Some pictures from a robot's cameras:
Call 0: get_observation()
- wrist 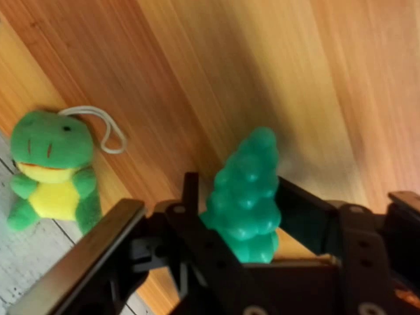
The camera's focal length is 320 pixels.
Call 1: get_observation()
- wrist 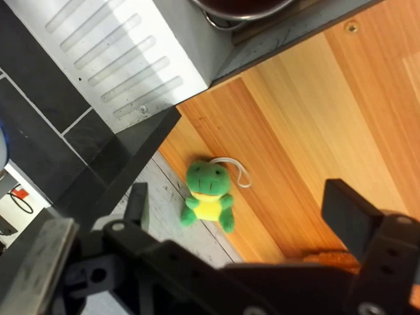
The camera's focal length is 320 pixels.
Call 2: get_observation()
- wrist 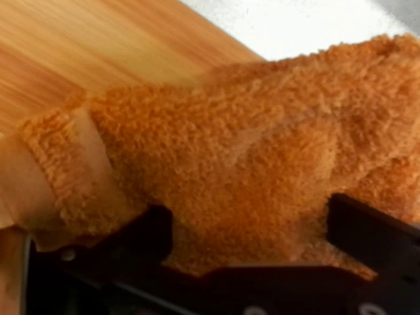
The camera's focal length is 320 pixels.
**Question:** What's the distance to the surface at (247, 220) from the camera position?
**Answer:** About 4.9 inches.

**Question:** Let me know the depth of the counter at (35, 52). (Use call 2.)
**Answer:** Roughly 4.5 inches from the viewpoint.

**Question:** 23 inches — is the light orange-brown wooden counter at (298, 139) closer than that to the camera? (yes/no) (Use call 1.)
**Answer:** Yes

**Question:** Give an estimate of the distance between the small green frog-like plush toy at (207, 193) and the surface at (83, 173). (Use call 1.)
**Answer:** roughly 4.2 inches

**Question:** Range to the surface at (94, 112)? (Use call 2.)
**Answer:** Depth: 4.3 inches.

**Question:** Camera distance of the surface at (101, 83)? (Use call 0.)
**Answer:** 5.9 inches or so.

